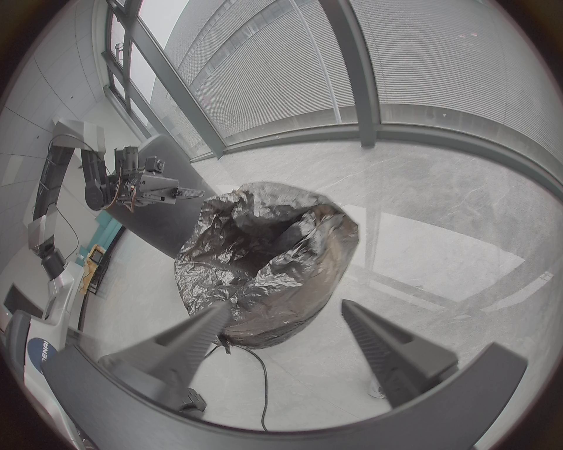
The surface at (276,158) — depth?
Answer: 872 mm.
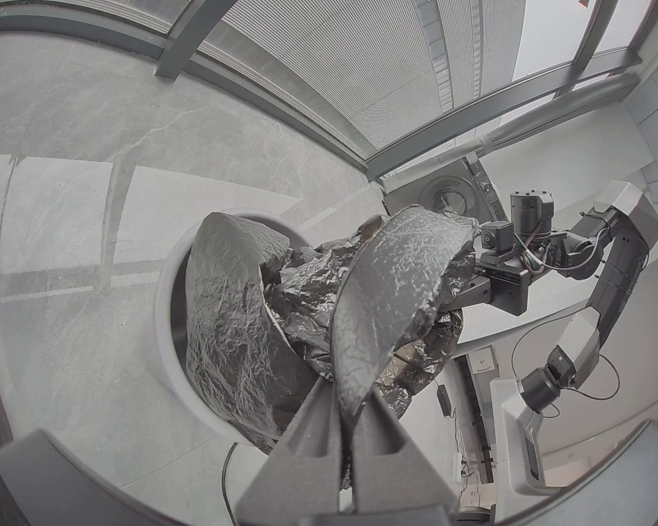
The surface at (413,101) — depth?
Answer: 1033 mm.
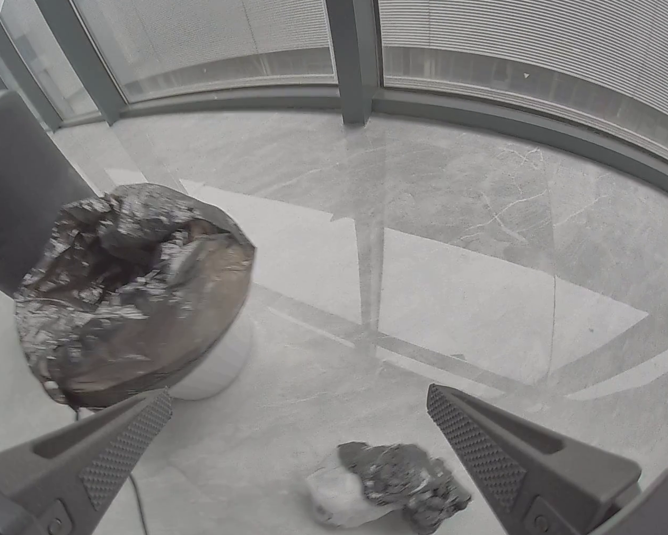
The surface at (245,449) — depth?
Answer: 325 mm.
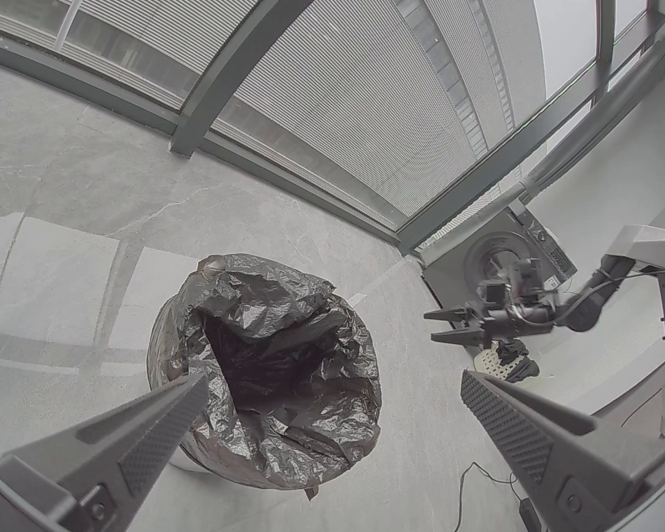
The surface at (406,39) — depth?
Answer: 709 mm.
